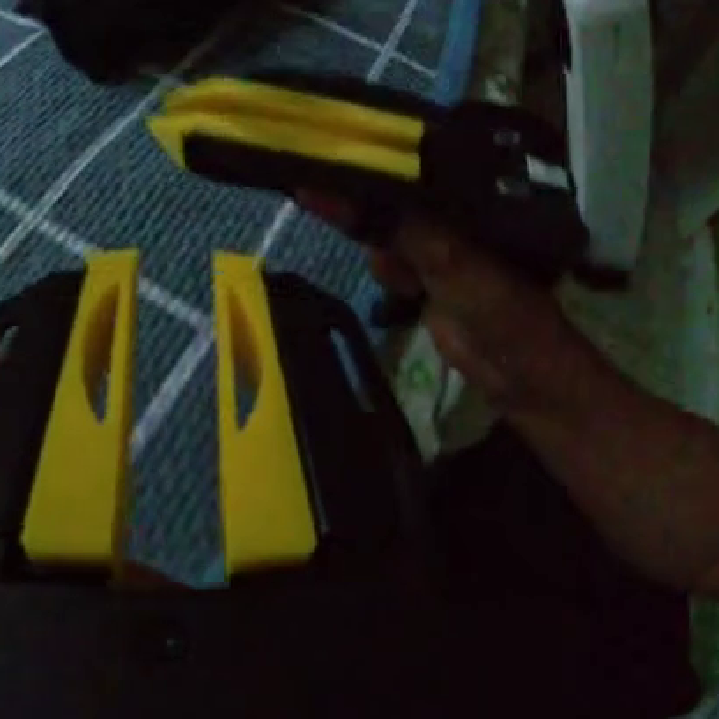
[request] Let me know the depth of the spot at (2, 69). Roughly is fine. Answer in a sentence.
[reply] The estimated depth of the spot at (2, 69) from the camera is 14 inches.
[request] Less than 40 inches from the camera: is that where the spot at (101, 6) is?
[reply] Yes.
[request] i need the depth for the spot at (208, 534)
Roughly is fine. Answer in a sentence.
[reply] From the lens, the spot at (208, 534) is about 13 inches away.
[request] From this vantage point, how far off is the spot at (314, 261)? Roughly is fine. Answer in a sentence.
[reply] As far as I can tell, the spot at (314, 261) is 17 inches from the camera.
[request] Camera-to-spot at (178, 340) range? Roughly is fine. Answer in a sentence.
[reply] The spot at (178, 340) has a depth from the camera of 15 inches.
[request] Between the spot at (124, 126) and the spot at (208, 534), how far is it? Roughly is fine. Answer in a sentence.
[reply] The segment joining the spot at (208, 534) and the spot at (124, 126) has a length of 15 inches.
